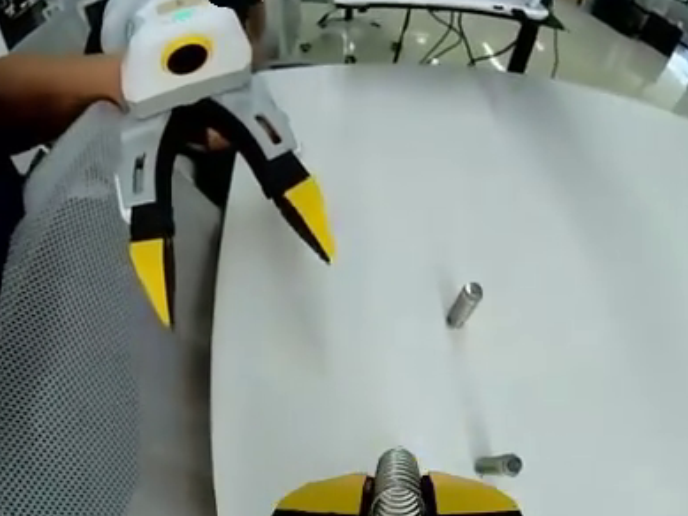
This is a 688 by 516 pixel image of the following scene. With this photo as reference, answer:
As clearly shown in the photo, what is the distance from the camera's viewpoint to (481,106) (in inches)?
18.27

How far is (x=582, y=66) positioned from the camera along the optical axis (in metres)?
2.29

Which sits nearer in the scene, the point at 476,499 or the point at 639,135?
the point at 476,499

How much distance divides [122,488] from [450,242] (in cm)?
34.1

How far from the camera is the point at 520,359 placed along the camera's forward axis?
0.27 meters

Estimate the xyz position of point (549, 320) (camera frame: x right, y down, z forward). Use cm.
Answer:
(17.9, 5.1, 29.0)

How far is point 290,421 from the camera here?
0.830 ft

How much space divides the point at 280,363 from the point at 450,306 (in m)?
0.14

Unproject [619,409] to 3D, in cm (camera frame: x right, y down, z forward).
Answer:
(23.7, 12.3, 24.0)

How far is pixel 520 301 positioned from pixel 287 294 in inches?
7.94

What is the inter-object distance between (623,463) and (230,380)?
335mm

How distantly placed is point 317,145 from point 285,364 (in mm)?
250

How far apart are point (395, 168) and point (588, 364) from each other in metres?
0.27

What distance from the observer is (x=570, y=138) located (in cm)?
43.6

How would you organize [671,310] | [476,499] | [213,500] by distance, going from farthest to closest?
1. [671,310]
2. [213,500]
3. [476,499]

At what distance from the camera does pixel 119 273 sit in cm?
25.8

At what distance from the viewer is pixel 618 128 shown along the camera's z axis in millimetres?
469

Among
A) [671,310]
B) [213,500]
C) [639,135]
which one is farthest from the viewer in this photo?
[639,135]

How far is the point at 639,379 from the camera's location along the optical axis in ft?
0.83

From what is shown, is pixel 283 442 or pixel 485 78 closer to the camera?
pixel 283 442

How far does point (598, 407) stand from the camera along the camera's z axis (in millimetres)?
243

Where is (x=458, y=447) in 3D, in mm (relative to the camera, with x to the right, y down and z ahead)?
(82, 136, 237)

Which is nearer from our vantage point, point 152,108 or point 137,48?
point 137,48
